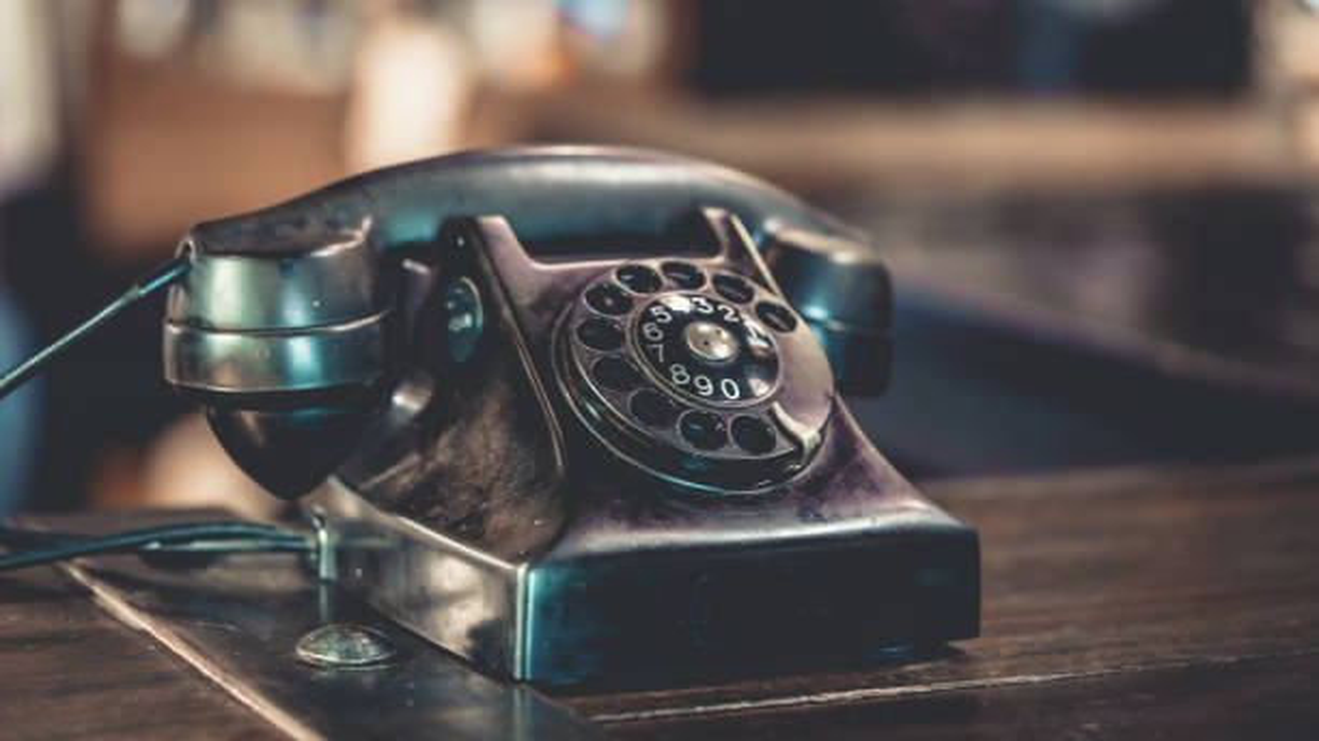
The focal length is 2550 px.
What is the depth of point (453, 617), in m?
0.72
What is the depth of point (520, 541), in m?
0.71
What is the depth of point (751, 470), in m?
0.74
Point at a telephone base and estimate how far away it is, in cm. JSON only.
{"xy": [664, 595], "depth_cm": 70.9}
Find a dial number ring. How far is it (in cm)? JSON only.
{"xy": [714, 360], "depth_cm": 76.6}
